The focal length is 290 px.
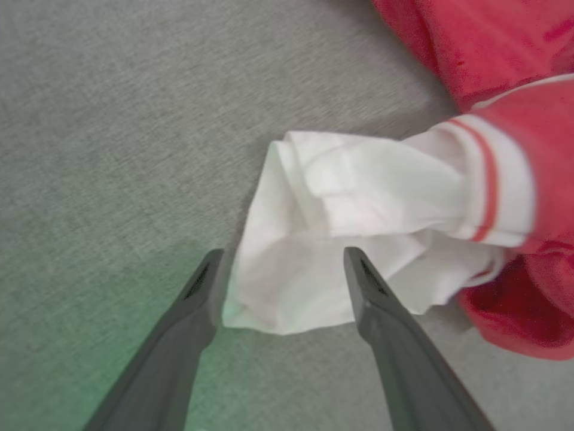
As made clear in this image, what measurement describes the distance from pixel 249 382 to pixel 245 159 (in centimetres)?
10.5

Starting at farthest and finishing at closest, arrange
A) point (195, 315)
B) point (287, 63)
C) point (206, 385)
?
1. point (287, 63)
2. point (206, 385)
3. point (195, 315)

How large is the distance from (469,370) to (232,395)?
0.13 metres

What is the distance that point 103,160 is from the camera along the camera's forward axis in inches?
5.24

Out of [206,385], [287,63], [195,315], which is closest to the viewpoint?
[195,315]

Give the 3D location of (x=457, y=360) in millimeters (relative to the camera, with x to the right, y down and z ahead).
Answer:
(95, 81, 163)

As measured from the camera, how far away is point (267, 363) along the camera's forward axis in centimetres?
13.6

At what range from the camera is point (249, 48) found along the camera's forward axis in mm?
160

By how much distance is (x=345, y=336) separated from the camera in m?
0.15

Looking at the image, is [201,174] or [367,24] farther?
[367,24]

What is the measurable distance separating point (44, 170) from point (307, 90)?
0.13 m

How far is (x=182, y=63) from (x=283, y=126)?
0.200ft

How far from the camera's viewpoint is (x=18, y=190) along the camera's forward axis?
12.1cm

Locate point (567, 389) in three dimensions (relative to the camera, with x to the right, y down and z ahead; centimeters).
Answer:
(19.3, 12.0, 19.2)

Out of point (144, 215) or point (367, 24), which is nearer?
point (144, 215)

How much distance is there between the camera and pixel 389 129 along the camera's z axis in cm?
17.4

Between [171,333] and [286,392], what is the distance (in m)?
0.09

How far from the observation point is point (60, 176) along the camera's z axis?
127 mm

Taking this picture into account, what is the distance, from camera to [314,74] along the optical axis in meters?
0.17

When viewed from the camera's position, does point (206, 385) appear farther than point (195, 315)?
Yes

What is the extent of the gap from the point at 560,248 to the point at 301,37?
16.6 cm

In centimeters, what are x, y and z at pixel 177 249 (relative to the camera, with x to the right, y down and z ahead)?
(-5.0, 1.6, 13.4)

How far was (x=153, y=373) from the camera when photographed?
0.202ft
